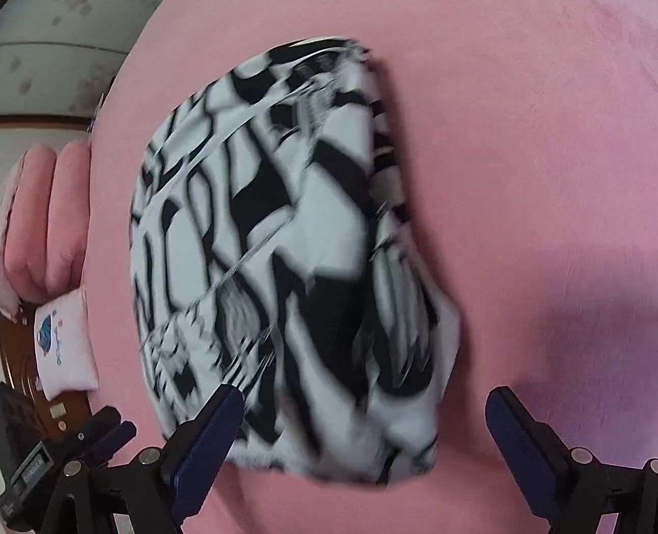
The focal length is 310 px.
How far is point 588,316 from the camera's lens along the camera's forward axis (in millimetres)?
105

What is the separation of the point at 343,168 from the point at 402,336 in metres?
0.074

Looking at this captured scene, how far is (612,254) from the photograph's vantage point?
0.098 m

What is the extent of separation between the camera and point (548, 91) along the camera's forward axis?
114 millimetres

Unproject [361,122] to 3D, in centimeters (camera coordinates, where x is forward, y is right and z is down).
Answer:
(13.2, 1.4, -6.7)

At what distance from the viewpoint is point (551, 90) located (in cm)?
11.3

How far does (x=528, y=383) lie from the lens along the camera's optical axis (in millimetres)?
121

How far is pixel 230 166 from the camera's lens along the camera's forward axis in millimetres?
200

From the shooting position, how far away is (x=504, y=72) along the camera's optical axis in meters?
0.129

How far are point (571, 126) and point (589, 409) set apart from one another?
0.142m

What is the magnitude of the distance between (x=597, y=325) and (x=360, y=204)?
0.406 feet

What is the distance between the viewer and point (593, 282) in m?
0.104

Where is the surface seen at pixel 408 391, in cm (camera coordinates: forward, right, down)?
(11.6, 3.2, 5.0)

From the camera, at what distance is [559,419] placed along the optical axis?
108 mm

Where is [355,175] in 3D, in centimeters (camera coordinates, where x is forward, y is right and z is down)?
(12.8, 1.1, -3.9)

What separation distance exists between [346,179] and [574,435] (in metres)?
0.167
